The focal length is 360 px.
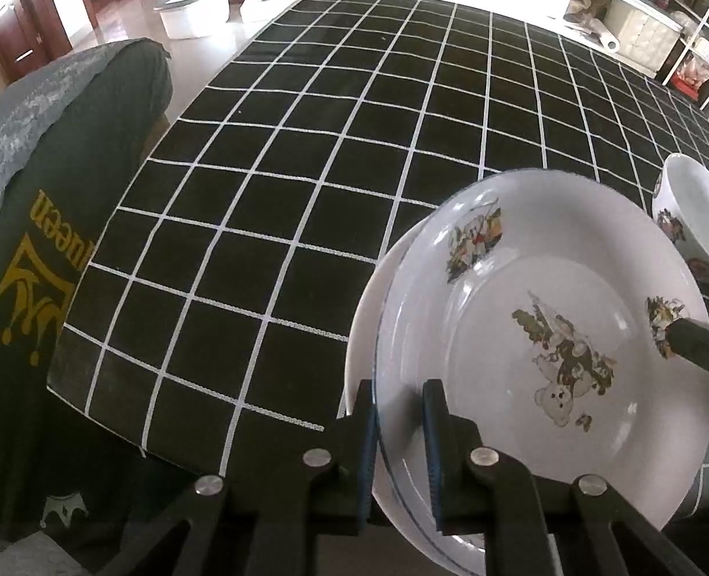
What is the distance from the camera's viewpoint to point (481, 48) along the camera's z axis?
12.20 inches

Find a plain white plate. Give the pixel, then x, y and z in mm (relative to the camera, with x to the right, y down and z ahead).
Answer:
(366, 325), at (4, 15, 139)

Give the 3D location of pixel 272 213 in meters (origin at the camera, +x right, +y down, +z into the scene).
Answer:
(-0.052, -0.047, 0.215)

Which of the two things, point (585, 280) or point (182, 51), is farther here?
point (182, 51)

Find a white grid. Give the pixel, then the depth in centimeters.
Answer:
(394, 128), 24.6 centimeters

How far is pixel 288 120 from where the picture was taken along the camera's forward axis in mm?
251

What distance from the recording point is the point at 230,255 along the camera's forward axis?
8.00 inches

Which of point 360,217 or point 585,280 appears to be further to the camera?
point 360,217

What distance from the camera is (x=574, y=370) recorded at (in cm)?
13.9

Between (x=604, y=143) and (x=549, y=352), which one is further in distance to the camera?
(x=604, y=143)

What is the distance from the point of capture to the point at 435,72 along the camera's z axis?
0.923 ft

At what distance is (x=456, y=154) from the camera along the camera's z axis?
235mm

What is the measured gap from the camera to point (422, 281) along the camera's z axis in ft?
0.419

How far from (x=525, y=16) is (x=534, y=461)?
1744 mm

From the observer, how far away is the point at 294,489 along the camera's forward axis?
6.6 cm

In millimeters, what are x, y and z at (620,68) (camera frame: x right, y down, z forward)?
(373, -331, 331)

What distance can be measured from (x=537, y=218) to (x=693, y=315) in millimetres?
106

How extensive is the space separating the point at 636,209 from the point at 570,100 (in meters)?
0.221

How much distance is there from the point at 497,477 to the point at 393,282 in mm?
72
